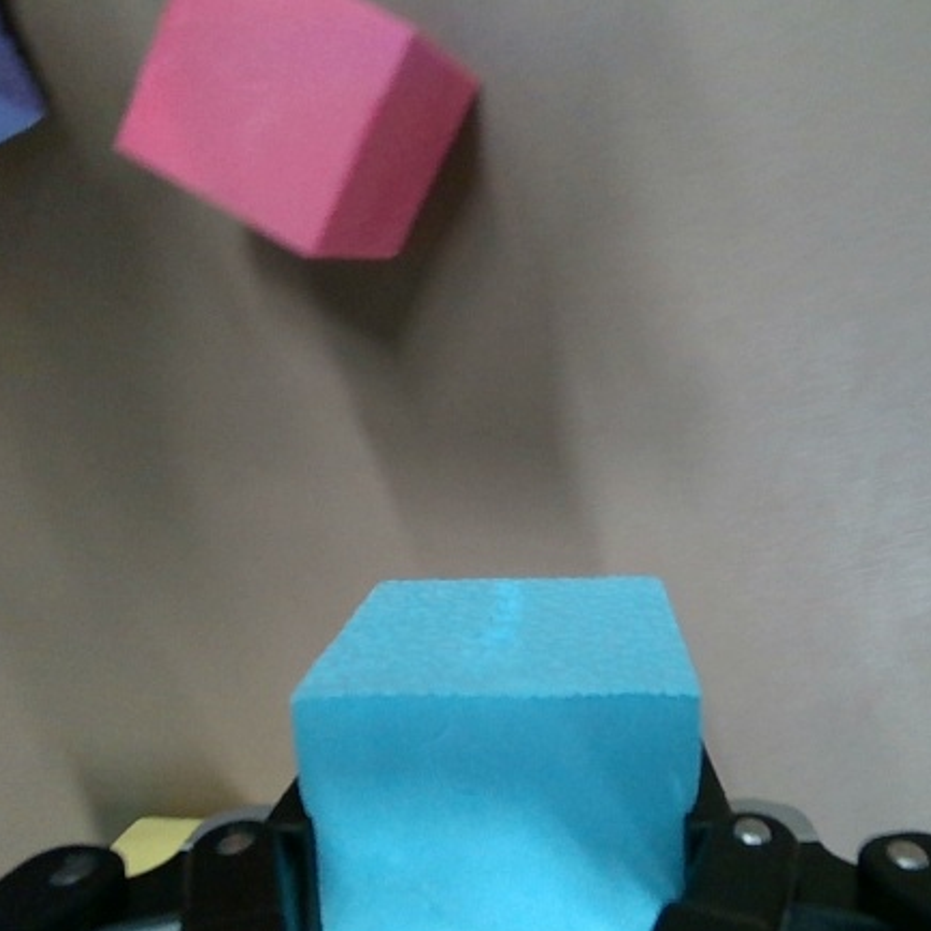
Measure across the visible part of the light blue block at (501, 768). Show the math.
Real size: about 5.8 cm
Edges: (299, 768), (697, 768)
Apparent size = 697 - 299 = 398 px
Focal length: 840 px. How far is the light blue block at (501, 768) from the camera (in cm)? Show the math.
Distance = focal length * real size / apparent size = 840 * 5.8 / 398 = 12.2 cm
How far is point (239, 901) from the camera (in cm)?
9.7
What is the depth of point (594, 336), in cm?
26.3
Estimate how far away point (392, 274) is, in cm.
26.8
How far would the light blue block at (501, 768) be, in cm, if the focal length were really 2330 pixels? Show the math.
Distance = focal length * real size / apparent size = 2330 * 5.8 / 398 = 34.0 cm
